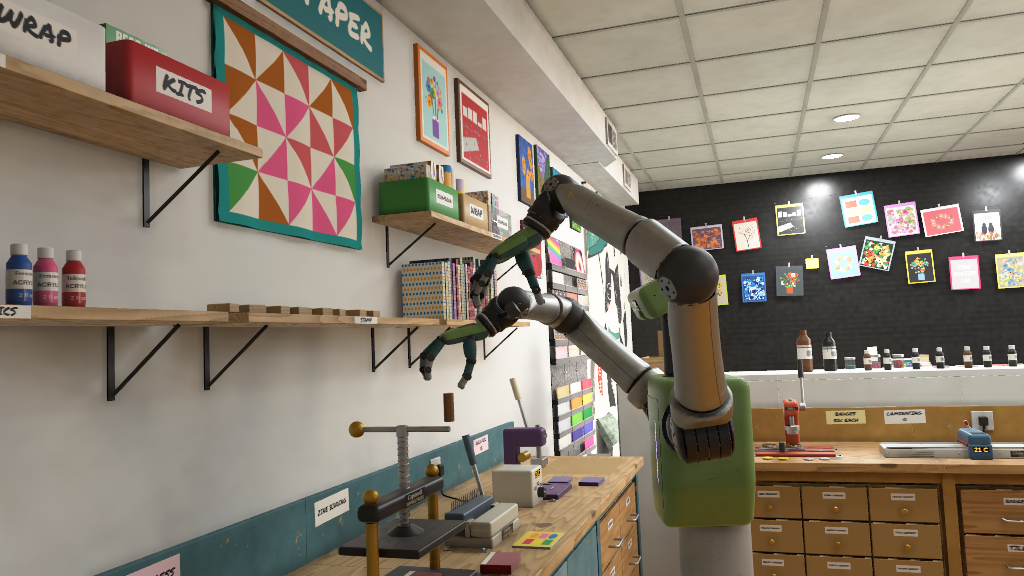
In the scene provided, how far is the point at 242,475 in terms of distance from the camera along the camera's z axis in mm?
1762

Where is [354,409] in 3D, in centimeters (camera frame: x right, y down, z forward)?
(-47.2, 36.4, 226.3)

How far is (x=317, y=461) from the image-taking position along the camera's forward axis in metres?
2.060

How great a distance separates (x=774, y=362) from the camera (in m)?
6.892

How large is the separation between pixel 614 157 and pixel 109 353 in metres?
3.948

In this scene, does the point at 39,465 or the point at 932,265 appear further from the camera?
the point at 932,265

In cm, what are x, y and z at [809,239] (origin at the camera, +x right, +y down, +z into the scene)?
(270.2, -44.0, 685.5)

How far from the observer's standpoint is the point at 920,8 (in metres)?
3.349

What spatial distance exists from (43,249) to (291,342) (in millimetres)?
828

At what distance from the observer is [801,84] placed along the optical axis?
432.6 centimetres

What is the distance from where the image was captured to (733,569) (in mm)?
1517

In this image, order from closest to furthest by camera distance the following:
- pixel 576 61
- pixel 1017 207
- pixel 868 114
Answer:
pixel 576 61, pixel 868 114, pixel 1017 207

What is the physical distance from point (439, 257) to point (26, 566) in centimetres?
187.5

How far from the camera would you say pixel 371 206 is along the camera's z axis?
2443 mm

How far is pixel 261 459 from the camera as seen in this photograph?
1.832m

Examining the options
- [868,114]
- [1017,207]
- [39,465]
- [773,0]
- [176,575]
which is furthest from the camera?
[1017,207]

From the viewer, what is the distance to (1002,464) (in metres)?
2.827

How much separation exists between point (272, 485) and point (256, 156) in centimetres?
82.5

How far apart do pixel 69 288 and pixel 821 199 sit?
21.906 feet

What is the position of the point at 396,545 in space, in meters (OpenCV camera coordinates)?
(-0.231, 0.514, 1.507)

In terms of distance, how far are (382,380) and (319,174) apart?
704mm

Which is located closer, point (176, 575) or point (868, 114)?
point (176, 575)

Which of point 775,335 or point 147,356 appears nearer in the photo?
point 147,356
